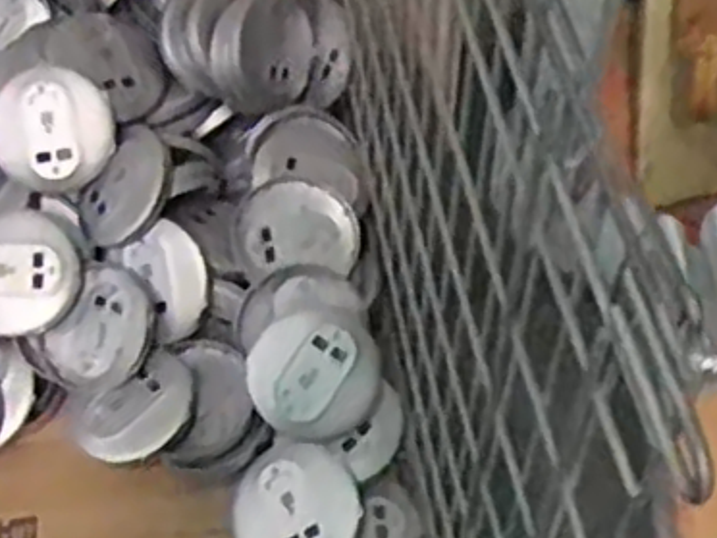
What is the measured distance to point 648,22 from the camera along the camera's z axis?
132.3 cm

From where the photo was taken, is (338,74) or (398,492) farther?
(338,74)

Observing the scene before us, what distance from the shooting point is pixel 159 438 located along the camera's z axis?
1079 mm

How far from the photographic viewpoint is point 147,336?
3.622ft

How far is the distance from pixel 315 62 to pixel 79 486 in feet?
1.675

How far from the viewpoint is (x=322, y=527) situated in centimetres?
104.8

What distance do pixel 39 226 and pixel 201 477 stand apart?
0.292m

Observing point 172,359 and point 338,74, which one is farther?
point 338,74

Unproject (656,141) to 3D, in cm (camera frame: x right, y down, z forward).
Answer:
(36.5, -15.6, 140.0)

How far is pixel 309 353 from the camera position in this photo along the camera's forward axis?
1069 millimetres

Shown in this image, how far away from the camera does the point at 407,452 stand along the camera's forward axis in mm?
1110

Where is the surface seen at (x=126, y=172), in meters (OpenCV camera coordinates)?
(-0.228, -0.094, 1.087)

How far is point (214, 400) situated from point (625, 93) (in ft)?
2.156

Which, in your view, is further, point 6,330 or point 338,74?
point 338,74

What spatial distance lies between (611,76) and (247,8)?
0.482 m

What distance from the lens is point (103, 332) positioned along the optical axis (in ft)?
3.611

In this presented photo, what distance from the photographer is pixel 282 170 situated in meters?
1.153

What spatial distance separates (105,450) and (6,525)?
0.118 meters

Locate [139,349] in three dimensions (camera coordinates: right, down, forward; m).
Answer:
(-0.219, 0.081, 1.108)

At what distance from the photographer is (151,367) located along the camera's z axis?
1.108 metres

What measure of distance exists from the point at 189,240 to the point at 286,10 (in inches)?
10.92
